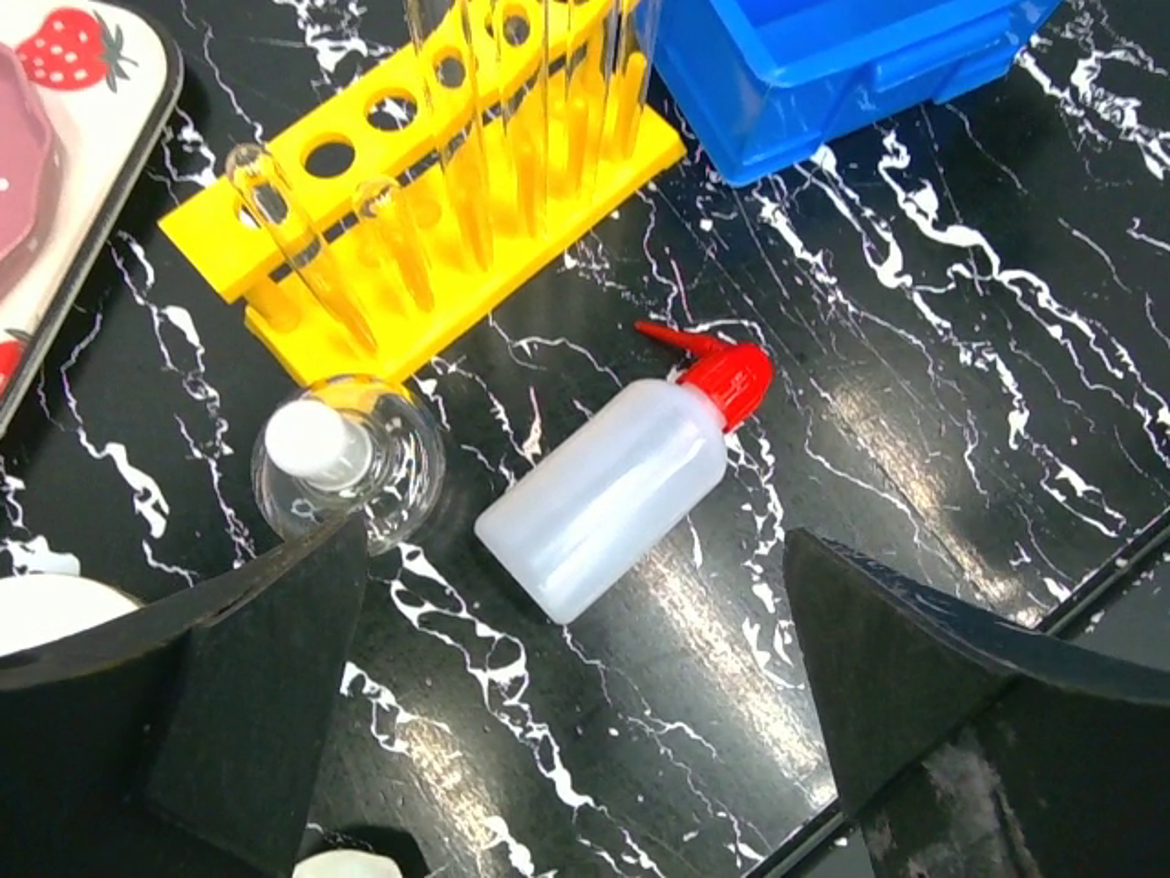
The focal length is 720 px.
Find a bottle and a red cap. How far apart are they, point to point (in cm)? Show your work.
Bottle: pixel (627, 476), depth ≈ 29.1 cm
Red cap: pixel (733, 374), depth ≈ 31.3 cm
Gap in the image plane ≈ 6.5 cm
Depth gap = 31.3 − 29.1 = 2.2 cm
Total distance = √(gap in the image plane² + depth gap²) = √(6.5² + 2.2²) = 6.9 cm
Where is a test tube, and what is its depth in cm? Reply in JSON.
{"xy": [379, 205], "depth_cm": 25.6}
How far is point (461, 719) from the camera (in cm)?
31.5
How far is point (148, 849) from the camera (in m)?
0.076
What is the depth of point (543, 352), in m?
0.358
